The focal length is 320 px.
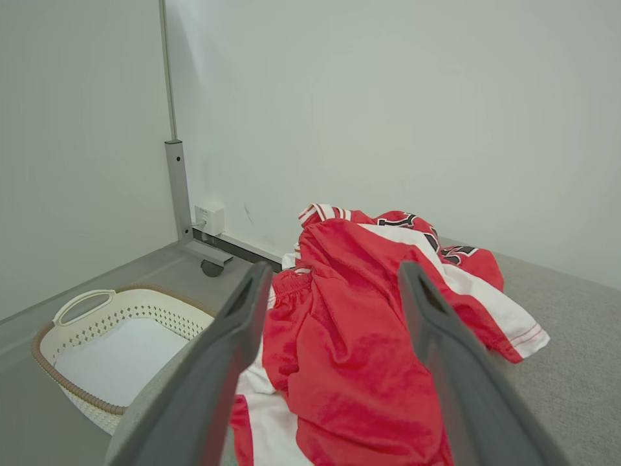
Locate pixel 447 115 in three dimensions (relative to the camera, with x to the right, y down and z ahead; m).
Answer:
(0.258, -0.221, 0.587)

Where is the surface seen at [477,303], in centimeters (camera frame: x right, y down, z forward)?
(12.5, 5.3, 23.6)

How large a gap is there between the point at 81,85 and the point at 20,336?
53.5 centimetres

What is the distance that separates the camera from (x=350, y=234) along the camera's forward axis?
0.34 meters

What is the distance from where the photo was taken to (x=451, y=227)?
66.1 centimetres

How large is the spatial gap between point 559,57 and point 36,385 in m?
1.06

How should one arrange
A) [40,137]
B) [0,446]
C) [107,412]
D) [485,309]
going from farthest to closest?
1. [40,137]
2. [0,446]
3. [107,412]
4. [485,309]

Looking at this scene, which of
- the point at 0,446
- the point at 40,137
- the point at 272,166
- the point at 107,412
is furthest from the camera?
the point at 272,166

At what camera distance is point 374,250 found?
305mm

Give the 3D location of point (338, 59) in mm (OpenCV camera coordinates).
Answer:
(57, -358, 651)

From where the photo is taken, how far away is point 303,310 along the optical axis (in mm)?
267

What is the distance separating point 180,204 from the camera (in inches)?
36.25

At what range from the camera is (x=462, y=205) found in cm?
63.3

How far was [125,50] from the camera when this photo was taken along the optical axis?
66.7cm

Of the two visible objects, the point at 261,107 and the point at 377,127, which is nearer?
the point at 377,127

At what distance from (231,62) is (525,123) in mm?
665

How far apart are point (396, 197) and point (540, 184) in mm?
269

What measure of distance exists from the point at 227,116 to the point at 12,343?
695mm

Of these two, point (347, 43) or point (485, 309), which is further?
point (347, 43)

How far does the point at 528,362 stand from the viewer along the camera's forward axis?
0.26 meters

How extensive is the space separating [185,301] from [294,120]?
465 millimetres

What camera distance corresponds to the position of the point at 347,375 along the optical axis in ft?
0.73

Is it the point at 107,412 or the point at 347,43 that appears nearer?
the point at 107,412
